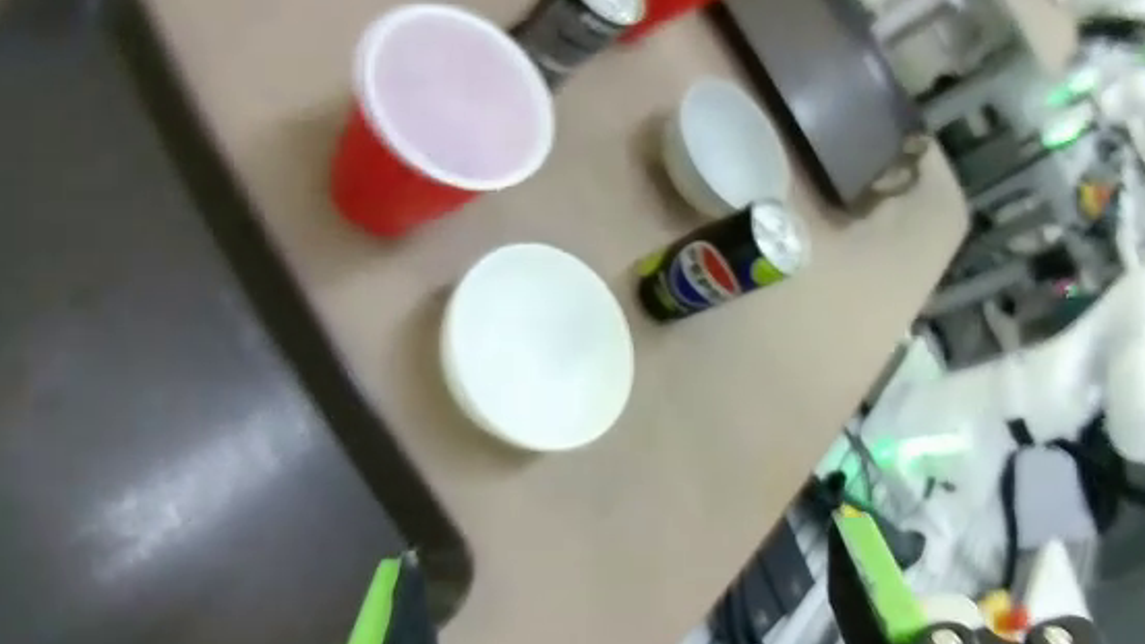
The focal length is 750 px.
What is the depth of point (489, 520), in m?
0.388
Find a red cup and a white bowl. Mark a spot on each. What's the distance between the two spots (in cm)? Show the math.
Red cup: pixel (452, 123), depth ≈ 40.0 cm
White bowl: pixel (535, 334), depth ≈ 40.4 cm
Gap across the image ≈ 12.3 cm
Depth gap = 40.4 - 40.0 = 0.4 cm
Distance = √(gap across the image² + depth gap²) = √(12.3² + 0.4²) = 12.3 cm
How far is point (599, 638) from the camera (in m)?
0.401
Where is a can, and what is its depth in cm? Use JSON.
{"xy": [742, 253], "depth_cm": 43.0}
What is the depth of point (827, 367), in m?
0.616
